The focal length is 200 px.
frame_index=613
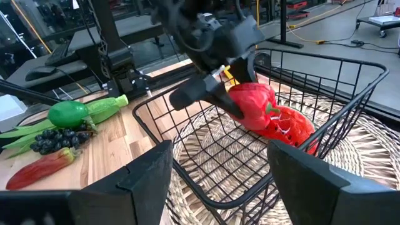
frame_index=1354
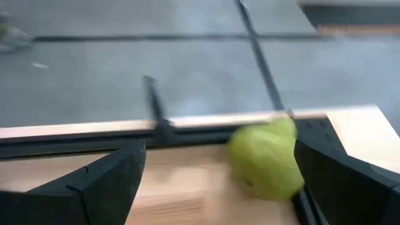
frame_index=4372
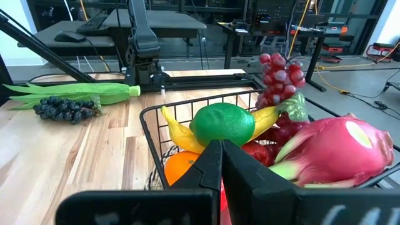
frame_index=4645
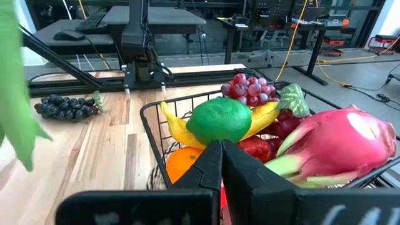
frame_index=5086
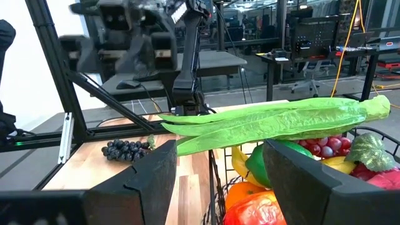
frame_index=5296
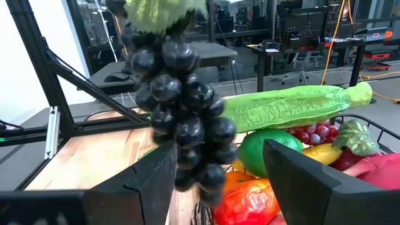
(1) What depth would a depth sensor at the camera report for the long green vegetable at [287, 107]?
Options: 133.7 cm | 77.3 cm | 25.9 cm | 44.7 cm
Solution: 25.9 cm
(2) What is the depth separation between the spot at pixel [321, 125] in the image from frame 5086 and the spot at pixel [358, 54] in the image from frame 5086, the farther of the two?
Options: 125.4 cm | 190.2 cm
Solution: 190.2 cm
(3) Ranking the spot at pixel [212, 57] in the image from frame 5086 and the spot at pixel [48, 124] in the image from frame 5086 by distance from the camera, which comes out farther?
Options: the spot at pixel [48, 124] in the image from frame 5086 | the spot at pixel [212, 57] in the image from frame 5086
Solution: the spot at pixel [48, 124] in the image from frame 5086
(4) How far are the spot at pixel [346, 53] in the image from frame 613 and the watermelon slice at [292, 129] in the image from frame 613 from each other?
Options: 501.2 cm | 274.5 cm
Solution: 274.5 cm
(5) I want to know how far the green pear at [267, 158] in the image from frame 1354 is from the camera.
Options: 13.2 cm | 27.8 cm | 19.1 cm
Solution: 19.1 cm
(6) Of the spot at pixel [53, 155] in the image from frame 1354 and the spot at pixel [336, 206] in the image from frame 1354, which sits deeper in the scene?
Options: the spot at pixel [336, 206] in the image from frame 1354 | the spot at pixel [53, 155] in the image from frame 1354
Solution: the spot at pixel [53, 155] in the image from frame 1354
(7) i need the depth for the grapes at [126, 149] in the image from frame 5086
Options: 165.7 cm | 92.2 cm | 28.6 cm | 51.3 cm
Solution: 51.3 cm
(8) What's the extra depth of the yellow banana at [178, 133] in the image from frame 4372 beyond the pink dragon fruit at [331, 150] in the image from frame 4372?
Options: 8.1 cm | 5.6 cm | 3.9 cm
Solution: 8.1 cm
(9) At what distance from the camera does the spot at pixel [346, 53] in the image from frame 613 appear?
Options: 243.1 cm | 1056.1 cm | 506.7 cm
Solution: 243.1 cm
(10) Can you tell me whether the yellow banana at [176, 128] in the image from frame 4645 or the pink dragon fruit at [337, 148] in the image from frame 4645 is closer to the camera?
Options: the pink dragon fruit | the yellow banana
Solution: the pink dragon fruit
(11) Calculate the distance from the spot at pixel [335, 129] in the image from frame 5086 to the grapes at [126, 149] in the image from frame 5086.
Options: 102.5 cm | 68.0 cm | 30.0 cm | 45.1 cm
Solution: 45.1 cm
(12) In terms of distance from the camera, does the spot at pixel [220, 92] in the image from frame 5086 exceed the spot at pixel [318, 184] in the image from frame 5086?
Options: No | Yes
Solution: Yes
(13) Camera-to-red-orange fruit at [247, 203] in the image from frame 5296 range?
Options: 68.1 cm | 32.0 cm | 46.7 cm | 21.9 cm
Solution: 21.9 cm
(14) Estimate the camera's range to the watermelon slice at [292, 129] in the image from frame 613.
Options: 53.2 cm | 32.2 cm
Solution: 32.2 cm
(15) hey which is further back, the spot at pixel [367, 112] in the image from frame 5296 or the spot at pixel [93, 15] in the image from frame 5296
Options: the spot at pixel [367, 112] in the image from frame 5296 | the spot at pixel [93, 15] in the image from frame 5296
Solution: the spot at pixel [93, 15] in the image from frame 5296
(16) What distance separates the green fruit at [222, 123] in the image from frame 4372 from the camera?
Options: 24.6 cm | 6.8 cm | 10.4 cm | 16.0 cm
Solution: 24.6 cm
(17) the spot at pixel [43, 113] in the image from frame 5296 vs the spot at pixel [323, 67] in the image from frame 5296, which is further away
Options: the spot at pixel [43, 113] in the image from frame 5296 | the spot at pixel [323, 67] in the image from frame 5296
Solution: the spot at pixel [323, 67] in the image from frame 5296
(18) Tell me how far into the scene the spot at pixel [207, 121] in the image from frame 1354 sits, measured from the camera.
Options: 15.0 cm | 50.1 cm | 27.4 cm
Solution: 27.4 cm
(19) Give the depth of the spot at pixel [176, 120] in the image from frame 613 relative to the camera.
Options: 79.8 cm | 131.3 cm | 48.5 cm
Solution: 48.5 cm
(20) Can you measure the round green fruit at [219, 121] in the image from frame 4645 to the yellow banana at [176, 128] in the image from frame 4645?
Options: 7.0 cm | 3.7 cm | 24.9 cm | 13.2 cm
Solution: 7.0 cm
